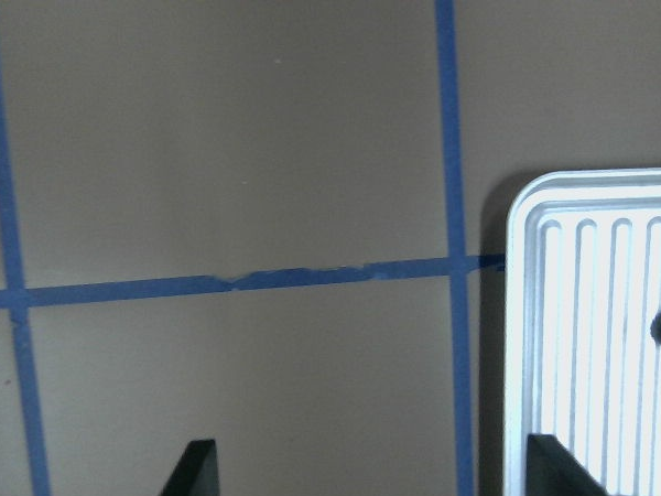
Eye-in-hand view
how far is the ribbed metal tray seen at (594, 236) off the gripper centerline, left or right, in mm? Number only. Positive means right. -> 135
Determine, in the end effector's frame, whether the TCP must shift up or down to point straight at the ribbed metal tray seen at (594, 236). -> up
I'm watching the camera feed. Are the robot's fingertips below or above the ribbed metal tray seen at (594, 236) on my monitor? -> below
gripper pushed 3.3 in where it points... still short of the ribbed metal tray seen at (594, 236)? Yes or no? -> yes
